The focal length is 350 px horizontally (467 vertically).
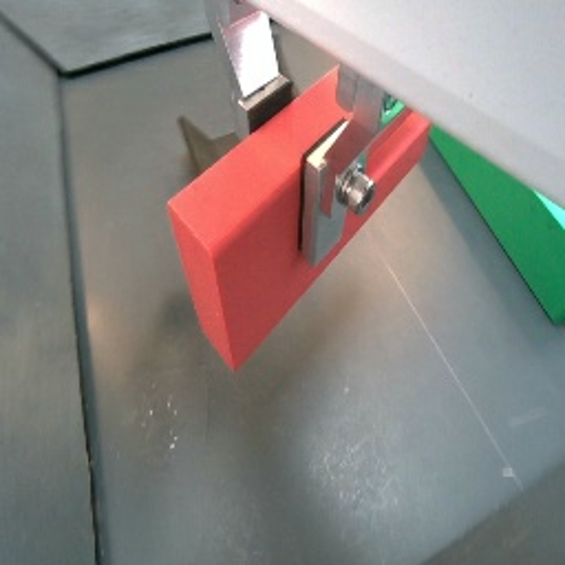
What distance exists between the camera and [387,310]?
276mm

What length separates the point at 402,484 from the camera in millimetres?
218

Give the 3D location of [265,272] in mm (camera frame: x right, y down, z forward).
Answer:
(-4, -3, 137)

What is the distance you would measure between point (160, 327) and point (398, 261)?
20.3 cm

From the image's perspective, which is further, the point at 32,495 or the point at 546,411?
the point at 546,411

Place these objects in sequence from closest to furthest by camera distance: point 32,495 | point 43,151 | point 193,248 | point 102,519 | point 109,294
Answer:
point 193,248
point 32,495
point 102,519
point 109,294
point 43,151

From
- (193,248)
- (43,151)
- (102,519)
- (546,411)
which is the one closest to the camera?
(193,248)

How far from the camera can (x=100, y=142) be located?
14.81 inches

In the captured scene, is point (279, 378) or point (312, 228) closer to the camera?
point (312, 228)

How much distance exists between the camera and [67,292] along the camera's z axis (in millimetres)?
272

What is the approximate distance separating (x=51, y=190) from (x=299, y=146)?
0.291m

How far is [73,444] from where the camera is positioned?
0.712ft

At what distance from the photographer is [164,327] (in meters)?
0.271

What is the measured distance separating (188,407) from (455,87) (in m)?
0.224

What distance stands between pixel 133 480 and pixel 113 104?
0.331 meters

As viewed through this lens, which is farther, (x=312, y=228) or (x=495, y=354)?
(x=495, y=354)

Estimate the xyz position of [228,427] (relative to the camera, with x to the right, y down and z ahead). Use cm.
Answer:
(-3.3, 7.4, 23.6)

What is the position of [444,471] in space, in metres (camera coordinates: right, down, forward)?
(0.109, 0.092, 0.221)

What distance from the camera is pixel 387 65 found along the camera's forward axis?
0.230ft

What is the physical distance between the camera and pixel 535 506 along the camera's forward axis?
0.649ft

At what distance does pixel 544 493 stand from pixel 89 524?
0.270m

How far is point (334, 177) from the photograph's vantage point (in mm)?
121

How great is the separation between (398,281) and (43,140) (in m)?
0.362
